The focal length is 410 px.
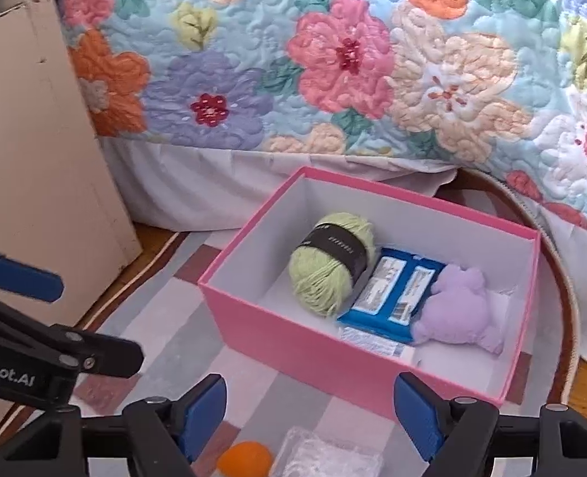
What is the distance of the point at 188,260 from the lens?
1.811ft

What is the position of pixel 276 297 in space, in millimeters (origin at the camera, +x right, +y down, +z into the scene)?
(-20, 69, 486)

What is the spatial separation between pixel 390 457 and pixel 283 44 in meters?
0.47

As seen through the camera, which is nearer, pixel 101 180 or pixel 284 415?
pixel 284 415

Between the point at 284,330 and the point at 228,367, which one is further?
the point at 228,367

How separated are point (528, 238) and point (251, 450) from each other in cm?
33.9

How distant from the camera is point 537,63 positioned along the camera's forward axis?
0.29 metres

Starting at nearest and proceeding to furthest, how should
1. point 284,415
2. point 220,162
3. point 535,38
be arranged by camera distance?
point 535,38, point 284,415, point 220,162

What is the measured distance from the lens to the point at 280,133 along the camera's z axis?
51.7 cm

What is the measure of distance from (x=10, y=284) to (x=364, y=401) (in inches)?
12.19

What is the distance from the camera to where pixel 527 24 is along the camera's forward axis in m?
0.28

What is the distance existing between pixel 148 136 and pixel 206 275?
0.823 ft

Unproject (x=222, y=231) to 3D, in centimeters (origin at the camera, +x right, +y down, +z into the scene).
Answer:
(-10.1, -1.1, 58.7)

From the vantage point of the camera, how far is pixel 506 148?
35.1cm

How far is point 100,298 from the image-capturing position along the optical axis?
518 millimetres

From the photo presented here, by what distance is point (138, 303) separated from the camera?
0.50 meters

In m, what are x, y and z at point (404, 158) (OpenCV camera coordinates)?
(0.131, -0.097, 0.480)

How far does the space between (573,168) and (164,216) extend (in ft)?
1.71

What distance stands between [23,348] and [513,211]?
44.6cm

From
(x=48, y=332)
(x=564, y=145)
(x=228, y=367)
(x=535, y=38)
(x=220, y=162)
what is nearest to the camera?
(x=48, y=332)

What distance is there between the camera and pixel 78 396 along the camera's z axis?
1.329 feet

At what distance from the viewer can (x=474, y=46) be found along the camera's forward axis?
0.31 metres

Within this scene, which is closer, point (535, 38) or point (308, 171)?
point (535, 38)
